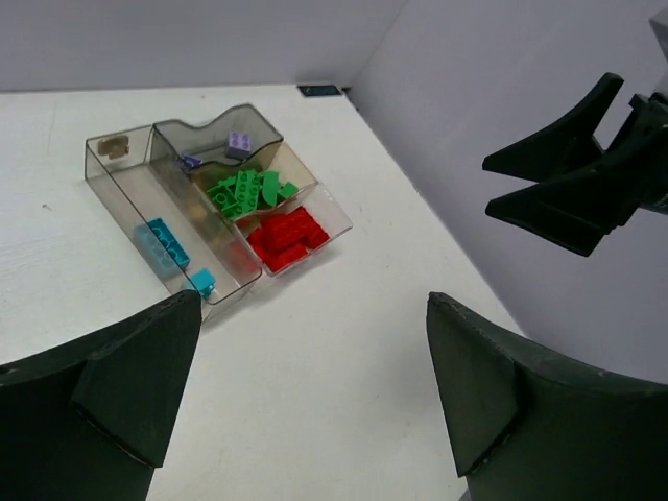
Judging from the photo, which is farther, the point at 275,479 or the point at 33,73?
the point at 33,73

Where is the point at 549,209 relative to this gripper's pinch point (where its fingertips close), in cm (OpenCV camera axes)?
(16.9, -5.0, 14.8)

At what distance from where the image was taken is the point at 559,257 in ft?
2.30

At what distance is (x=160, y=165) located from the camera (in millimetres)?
513

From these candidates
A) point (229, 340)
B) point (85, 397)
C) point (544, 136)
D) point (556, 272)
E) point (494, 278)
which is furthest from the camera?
point (494, 278)

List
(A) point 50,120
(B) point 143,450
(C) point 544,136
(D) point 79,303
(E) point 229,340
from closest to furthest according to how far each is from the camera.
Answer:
(B) point 143,450, (C) point 544,136, (D) point 79,303, (E) point 229,340, (A) point 50,120

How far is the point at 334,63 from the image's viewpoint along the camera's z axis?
31.61 inches

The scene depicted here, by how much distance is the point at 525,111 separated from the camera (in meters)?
0.68

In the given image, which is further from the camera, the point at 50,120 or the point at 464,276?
the point at 464,276

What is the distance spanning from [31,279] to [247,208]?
244 millimetres

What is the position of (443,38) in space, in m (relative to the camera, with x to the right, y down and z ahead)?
(0.212, -0.393, 0.737)

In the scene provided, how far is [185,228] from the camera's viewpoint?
51.1 cm

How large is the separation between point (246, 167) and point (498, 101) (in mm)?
452

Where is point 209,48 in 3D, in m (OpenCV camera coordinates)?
(-0.174, -0.306, 0.604)

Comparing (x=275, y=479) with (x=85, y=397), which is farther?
(x=275, y=479)

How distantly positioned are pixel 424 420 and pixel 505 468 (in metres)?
0.49

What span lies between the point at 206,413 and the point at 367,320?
251 millimetres

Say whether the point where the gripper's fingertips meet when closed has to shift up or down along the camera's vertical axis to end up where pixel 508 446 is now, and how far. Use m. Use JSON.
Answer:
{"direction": "down", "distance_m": 0.022}

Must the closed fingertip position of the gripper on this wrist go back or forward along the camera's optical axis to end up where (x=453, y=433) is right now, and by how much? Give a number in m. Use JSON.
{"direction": "back", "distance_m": 0.033}

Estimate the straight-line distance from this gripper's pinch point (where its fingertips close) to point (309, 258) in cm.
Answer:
42.8

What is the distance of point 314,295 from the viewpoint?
1.815 feet

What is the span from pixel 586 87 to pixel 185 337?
70.2 cm

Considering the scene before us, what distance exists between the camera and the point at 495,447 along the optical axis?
0.09 m

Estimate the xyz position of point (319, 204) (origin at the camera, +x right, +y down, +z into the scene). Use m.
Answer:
(-0.009, -0.072, 0.584)

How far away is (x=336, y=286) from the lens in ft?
1.90

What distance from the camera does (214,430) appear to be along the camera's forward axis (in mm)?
410

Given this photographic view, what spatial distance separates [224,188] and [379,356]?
11.72 inches
